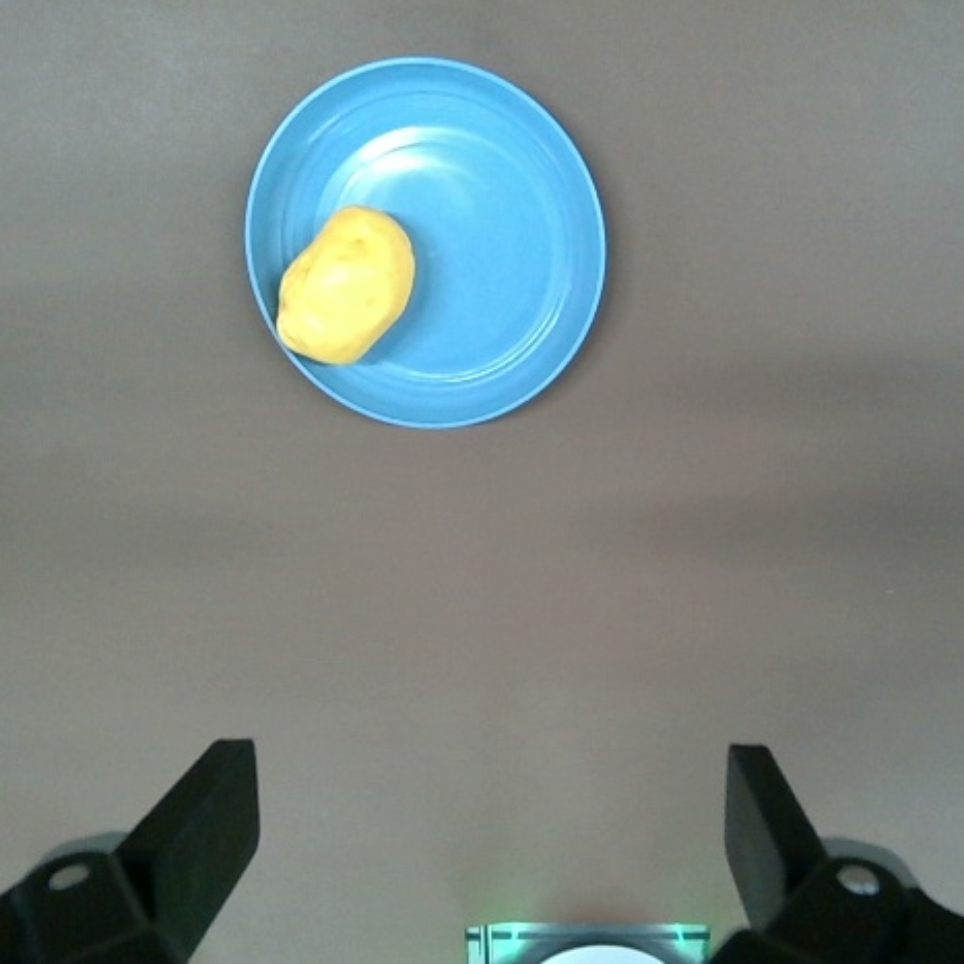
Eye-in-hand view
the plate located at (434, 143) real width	20.0 cm
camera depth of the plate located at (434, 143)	44.3 cm
